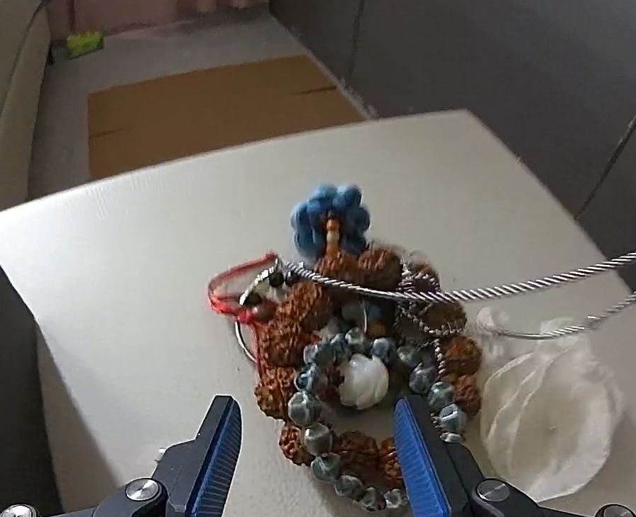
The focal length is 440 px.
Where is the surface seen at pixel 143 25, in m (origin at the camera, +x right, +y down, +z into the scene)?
(-0.615, -0.845, 1.321)

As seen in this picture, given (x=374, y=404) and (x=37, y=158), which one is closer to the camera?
(x=374, y=404)

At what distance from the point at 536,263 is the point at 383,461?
14.1cm

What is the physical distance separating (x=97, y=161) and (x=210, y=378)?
90.9cm

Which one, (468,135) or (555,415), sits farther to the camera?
(468,135)

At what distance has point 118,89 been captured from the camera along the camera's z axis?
3.603 feet

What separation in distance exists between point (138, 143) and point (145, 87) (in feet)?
0.896

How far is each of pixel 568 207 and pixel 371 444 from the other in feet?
2.042

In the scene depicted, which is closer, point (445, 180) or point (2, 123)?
point (445, 180)

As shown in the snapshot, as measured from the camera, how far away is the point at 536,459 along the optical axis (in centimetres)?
13.9

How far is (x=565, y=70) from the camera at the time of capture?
0.538 m

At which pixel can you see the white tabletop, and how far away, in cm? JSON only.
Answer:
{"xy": [184, 226], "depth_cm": 20.8}

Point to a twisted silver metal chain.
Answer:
(561, 279)

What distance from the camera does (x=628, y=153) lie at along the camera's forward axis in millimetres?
481

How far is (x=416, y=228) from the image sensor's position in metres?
0.221

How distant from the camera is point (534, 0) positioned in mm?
538

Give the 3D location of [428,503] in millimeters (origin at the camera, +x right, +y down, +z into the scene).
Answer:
(22, 47, 73)

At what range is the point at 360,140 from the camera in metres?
0.263

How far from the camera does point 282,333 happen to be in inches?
5.78
